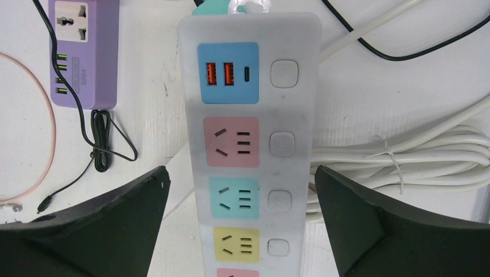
1. If the gripper traveled in a straight line from the camera to each object, which trip would be shorter, the purple USB strip or the socket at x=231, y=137? Return JSON.
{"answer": "the socket"}
2. To narrow the gap between the purple USB strip and the socket by nudging only the socket, which side of the socket do you touch, right or left, in the camera's view? Return JSON.
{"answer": "right"}
3. Counting pixel columns from the left edge, does the purple USB strip sit in a lower-numbered column than the socket? Return JSON.
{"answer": "yes"}
